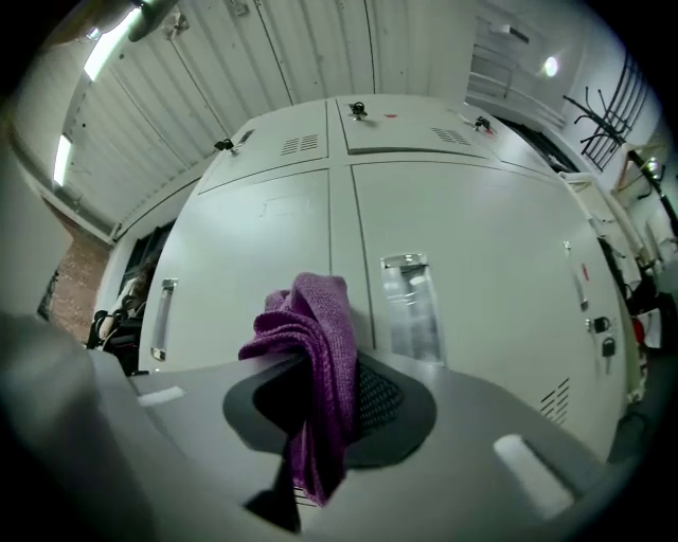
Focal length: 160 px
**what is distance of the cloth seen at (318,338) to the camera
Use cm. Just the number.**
8.3

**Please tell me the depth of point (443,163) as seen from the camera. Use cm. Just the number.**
18.9

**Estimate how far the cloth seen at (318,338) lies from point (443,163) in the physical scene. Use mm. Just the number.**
279

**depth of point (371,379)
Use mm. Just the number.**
70

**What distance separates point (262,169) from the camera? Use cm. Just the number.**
23.2

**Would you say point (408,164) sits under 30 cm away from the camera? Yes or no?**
yes

